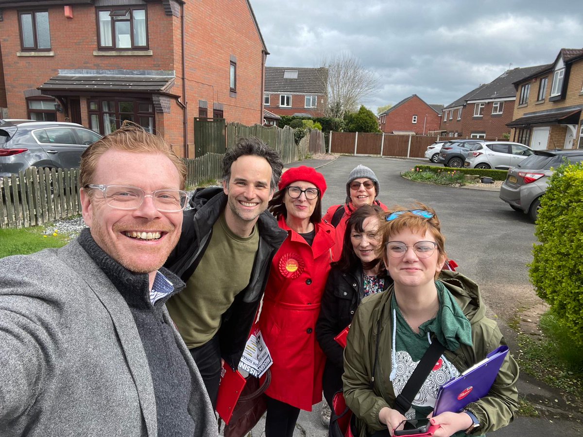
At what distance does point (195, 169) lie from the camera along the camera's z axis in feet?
39.8

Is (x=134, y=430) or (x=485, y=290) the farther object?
(x=485, y=290)

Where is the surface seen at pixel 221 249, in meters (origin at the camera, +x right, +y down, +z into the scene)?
(-0.46, 0.20, 2.32)

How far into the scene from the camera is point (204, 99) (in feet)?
54.6

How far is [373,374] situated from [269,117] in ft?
102

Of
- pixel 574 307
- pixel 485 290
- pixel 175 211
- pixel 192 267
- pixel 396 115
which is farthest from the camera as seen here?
pixel 396 115

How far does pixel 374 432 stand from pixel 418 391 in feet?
1.16

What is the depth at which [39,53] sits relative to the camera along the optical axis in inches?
594

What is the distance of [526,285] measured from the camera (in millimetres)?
5520

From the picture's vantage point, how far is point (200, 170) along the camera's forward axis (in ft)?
41.0

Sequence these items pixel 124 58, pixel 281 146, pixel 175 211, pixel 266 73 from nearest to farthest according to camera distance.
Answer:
pixel 175 211, pixel 124 58, pixel 281 146, pixel 266 73

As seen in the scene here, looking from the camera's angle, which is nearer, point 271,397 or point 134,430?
point 134,430

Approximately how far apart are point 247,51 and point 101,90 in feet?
31.9

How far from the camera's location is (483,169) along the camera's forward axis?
55.4ft

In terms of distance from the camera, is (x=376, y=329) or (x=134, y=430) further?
(x=376, y=329)

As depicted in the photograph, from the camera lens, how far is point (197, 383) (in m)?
1.52

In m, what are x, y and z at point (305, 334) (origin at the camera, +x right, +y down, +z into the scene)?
(0.10, 0.78, 2.39)

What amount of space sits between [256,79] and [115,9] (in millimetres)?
9638

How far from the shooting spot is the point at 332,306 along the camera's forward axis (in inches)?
91.5

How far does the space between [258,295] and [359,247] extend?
0.75 meters

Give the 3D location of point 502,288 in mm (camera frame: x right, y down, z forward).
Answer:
(3201, 1060, 5375)

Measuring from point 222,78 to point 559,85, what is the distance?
69.4 ft

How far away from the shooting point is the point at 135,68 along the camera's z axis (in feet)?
47.2
